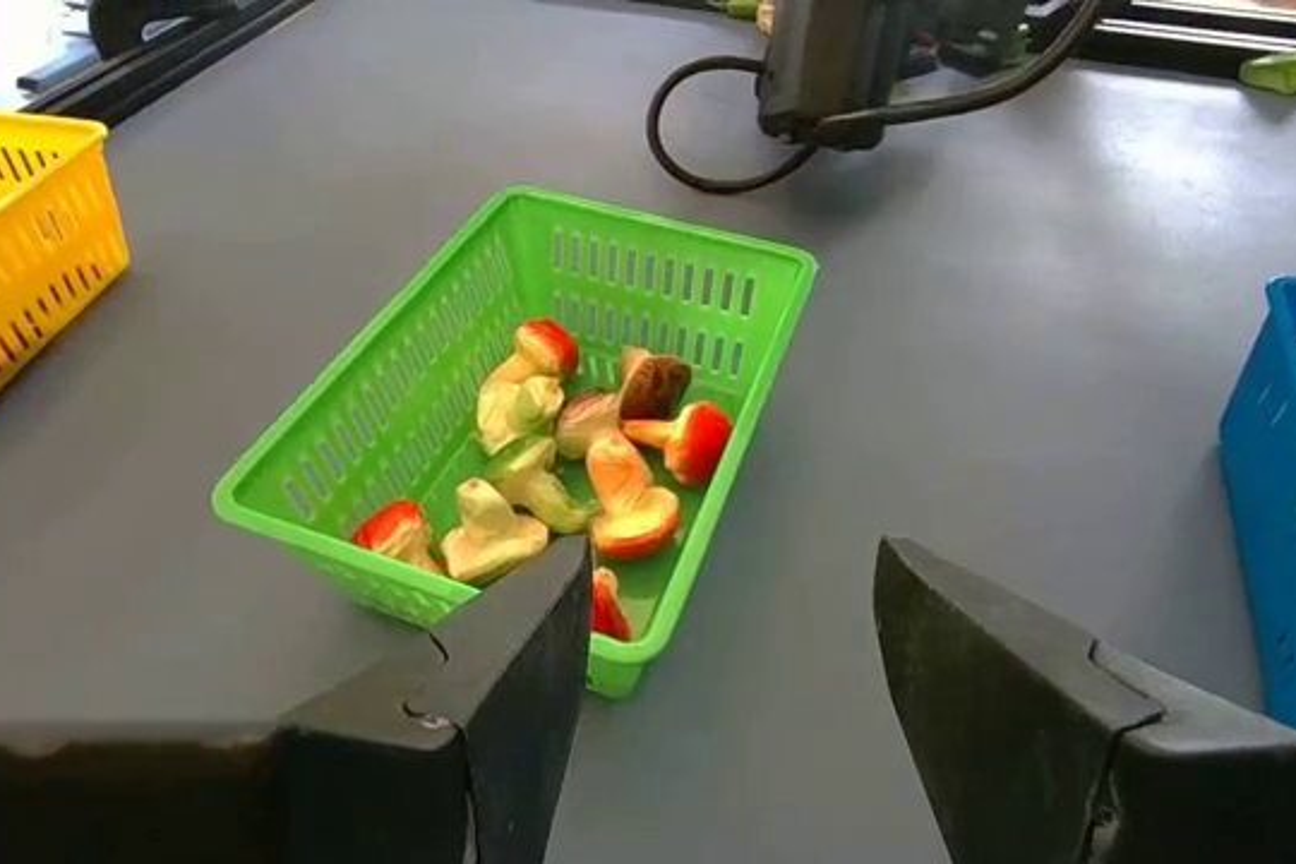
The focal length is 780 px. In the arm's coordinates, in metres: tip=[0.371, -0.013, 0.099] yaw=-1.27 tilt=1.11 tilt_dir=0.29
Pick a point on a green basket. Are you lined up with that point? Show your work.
Green basket: pixel (313, 457)
Spot straight below the gripper: (698, 827)
Error right in the picture ≈ -0.102 m
Error up in the picture ≈ 0.076 m
Picture right, in the arm's axes = (cos(yaw), sin(yaw)) = (cos(-1.27), sin(-1.27)) = (0.296, -0.955)
Picture up, in the arm's axes = (-sin(yaw), cos(yaw)) = (0.955, 0.296)
Move = error right × picture right + error up × picture up = -0.102 × (0.296, -0.955) + 0.076 × (0.955, 0.296) = (0.042, 0.120) m
Goal = tip + move = (0.371, -0.013) + (0.042, 0.120) = (0.413, 0.107) m
Length of the move = √(0.042² + 0.120²) = 0.127 m
Lined up (within 0.02 m)? 0.127 ≥ 0.02, so no
